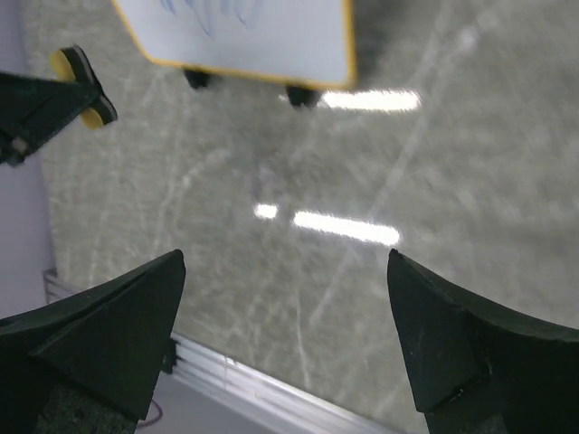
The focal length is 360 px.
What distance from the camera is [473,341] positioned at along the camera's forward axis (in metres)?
0.077

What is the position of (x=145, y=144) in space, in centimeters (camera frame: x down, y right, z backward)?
(-10.9, -23.2, -54.1)

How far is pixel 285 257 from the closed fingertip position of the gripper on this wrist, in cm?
31.0

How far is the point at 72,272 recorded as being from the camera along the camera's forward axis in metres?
0.726

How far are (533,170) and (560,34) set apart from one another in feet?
0.358

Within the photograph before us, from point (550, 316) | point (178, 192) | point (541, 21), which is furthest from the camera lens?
point (178, 192)

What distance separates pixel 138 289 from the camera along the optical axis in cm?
10.6

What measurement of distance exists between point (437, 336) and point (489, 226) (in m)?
0.280

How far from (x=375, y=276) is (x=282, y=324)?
156 millimetres

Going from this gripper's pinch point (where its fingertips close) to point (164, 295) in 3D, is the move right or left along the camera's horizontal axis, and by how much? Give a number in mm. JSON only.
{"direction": "left", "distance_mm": 42}

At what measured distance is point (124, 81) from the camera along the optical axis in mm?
536

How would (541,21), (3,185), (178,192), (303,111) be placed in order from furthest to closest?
(3,185), (178,192), (303,111), (541,21)

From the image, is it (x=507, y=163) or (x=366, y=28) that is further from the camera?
(x=366, y=28)

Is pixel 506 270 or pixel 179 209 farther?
pixel 179 209

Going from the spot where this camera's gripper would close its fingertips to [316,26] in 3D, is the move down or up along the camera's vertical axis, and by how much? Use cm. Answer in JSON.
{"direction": "up", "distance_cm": 18.7}

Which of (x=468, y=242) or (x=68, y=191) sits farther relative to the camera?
(x=68, y=191)

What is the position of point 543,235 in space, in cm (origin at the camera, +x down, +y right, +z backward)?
(1.8, 22.1, -31.6)

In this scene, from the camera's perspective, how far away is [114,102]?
556mm

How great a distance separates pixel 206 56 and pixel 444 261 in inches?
13.77

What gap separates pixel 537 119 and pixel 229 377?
52.4cm

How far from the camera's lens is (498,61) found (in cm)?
30.7

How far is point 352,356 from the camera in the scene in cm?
43.9

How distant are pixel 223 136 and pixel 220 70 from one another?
0.271 feet

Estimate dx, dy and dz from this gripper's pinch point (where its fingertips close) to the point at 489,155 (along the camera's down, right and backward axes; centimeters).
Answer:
(-7.4, 18.2, -17.4)

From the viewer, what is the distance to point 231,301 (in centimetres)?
52.0

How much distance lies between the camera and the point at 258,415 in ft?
1.773

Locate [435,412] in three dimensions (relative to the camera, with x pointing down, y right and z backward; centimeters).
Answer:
(5.5, 3.9, -9.8)
